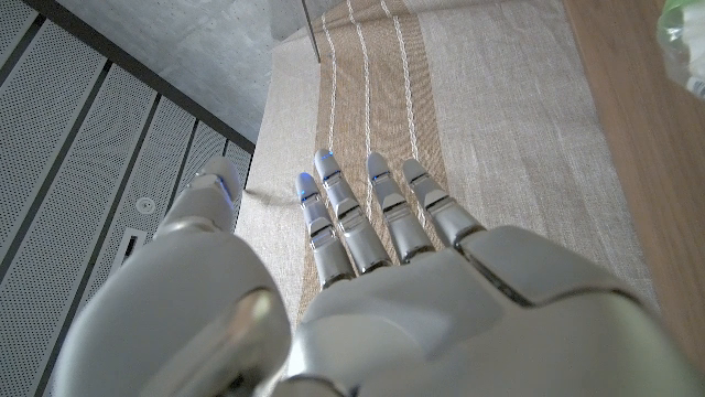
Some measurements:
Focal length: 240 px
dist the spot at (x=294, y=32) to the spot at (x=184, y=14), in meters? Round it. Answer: My estimate is 0.43 meters.
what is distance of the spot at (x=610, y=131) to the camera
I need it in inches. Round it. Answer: Its depth is about 15 inches.
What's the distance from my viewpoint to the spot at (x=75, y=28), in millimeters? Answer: The camera is 995 millimeters from the spot at (x=75, y=28).
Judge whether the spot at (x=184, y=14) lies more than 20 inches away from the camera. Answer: Yes
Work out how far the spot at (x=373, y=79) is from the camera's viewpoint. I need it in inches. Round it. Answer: Somewhere near 26 inches.
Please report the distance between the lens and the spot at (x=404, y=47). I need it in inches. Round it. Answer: It's 25 inches away.
